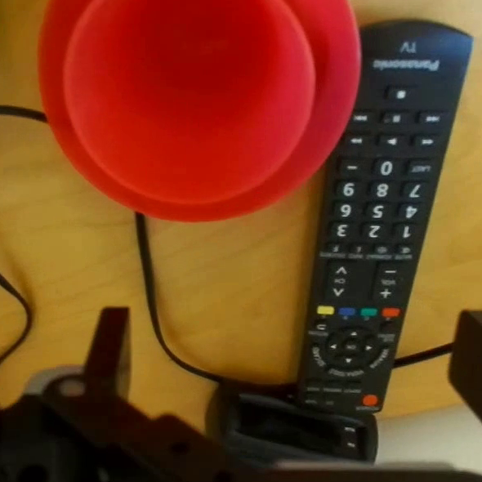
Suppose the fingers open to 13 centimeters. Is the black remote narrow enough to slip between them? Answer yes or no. Yes.
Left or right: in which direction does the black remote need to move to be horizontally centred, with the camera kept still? Left.
